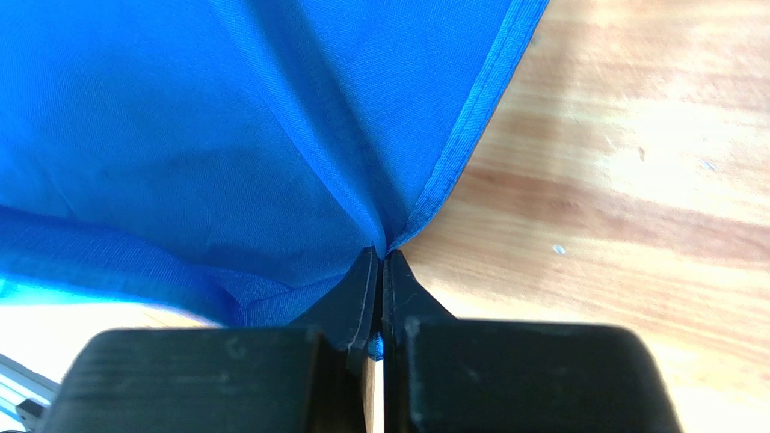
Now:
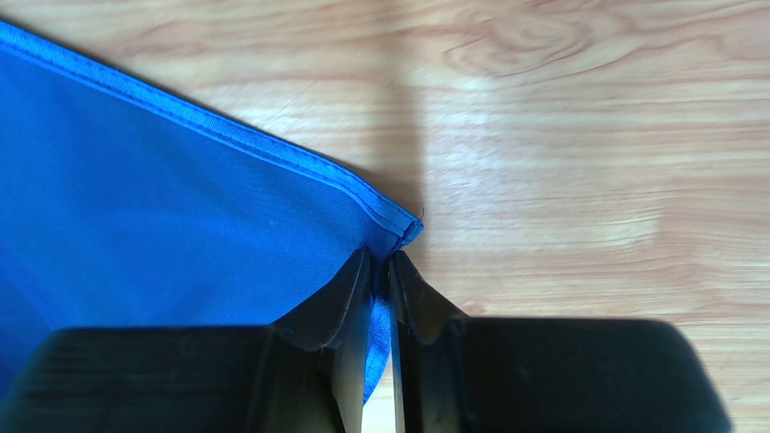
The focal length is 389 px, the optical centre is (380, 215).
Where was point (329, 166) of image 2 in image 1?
out of view
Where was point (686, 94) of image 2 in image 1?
out of view
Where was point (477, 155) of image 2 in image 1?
out of view
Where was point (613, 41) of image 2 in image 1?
out of view
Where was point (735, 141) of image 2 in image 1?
out of view
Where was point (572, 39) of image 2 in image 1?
out of view
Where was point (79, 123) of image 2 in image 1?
out of view
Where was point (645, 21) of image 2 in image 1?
out of view
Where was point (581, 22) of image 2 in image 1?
out of view
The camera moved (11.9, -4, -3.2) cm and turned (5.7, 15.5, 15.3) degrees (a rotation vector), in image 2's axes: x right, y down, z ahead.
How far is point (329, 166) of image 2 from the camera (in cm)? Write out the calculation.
In image 1: out of view, so can't triangulate
Depth ≈ 13.8 cm
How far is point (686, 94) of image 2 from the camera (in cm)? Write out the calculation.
In image 1: out of view, so can't triangulate
Depth ≈ 12.8 cm
